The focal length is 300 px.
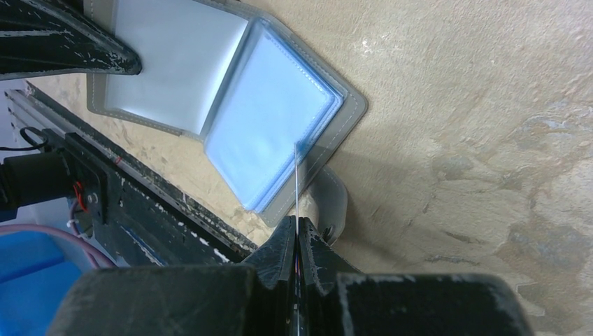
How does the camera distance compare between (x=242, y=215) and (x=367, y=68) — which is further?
(x=242, y=215)

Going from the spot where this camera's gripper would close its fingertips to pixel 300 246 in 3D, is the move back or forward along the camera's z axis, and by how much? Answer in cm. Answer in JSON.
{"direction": "back", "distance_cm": 4.7}

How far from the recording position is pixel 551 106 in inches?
4.12

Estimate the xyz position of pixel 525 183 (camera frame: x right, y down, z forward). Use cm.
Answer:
(8.5, 0.4, 11.4)

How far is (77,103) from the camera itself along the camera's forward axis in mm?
375

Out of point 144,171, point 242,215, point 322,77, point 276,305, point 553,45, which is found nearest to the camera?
point 276,305

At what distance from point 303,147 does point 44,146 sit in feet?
1.531

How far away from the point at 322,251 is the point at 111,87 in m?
0.160

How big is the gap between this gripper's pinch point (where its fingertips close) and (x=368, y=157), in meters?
0.048

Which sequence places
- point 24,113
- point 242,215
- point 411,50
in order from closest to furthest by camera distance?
point 411,50 < point 242,215 < point 24,113

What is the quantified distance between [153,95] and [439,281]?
0.190m

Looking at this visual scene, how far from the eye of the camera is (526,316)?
12.4 cm

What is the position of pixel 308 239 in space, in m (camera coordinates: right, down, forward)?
(0.002, 0.024, 0.107)

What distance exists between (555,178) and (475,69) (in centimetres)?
4.9

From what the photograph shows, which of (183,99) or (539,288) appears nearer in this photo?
(539,288)

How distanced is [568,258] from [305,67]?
13.4 centimetres

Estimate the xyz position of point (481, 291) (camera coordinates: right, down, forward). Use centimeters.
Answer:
(1.9, 1.3, 3.2)

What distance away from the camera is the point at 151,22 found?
0.504 feet

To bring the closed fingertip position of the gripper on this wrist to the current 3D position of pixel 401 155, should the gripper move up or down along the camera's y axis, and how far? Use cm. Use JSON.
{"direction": "up", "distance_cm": 3.4}

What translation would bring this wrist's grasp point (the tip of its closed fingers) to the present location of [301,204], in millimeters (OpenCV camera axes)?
(2, -7, 34)

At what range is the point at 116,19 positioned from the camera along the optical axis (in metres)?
0.152

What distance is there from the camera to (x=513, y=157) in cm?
11.5

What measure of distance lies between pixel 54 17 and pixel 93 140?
28.3 centimetres

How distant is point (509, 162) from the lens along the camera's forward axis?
0.116 metres

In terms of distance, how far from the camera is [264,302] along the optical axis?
0.042m

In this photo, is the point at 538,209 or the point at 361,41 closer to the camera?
the point at 538,209

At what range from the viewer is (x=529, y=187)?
11.4 centimetres
